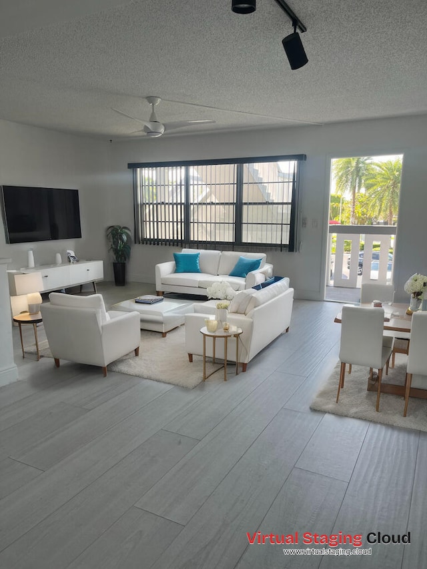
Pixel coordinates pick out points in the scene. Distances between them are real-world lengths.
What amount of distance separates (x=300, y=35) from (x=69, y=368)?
3.67 metres

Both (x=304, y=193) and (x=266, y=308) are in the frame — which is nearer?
(x=266, y=308)

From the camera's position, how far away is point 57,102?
5.50 metres

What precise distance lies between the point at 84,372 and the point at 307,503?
255 cm

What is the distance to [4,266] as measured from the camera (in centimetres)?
365

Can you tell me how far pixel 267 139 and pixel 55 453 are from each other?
6287mm

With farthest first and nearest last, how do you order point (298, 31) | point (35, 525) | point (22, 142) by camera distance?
point (22, 142), point (298, 31), point (35, 525)

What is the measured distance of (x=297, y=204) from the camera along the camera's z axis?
23.7 feet

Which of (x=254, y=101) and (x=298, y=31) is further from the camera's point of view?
(x=254, y=101)

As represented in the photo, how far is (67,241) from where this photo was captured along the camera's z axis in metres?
7.98

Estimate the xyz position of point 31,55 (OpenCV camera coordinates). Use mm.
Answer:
(-1663, -2093, 3783)

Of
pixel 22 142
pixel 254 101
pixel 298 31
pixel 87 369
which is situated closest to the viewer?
pixel 298 31

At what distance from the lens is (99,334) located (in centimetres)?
378

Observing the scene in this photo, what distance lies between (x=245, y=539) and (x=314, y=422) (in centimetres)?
127

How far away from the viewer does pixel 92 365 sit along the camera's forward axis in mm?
4211

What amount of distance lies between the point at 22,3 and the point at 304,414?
3.40 meters

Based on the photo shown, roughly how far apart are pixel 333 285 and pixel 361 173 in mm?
5995

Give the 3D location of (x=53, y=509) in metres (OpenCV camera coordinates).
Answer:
(-0.84, 1.19, 2.18)

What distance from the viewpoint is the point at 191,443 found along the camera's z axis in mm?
2793

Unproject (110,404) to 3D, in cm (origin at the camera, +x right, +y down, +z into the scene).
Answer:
(-84, 97, 335)

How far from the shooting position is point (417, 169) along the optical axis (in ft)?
20.6

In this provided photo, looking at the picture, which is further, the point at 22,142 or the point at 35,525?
the point at 22,142

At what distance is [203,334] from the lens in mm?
3943
